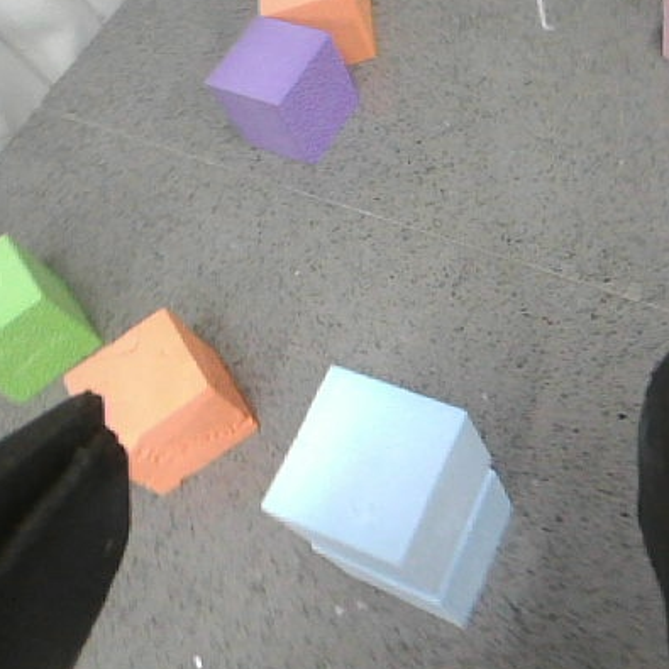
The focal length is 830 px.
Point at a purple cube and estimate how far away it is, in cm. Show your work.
Position in the image: (285, 88)
Edge pixels: (234, 44), (340, 128)
Size in the image = √((340 − 234)² + (128 − 44)²) = 135 px
Physical size ≈ 8.4 cm
Distance = focal length × physical size ÷ size in the image = 830 × 8.4 ÷ 135 = 51.6 cm
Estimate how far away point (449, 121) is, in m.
0.529
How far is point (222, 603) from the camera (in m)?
0.409
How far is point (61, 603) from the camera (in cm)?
8.7
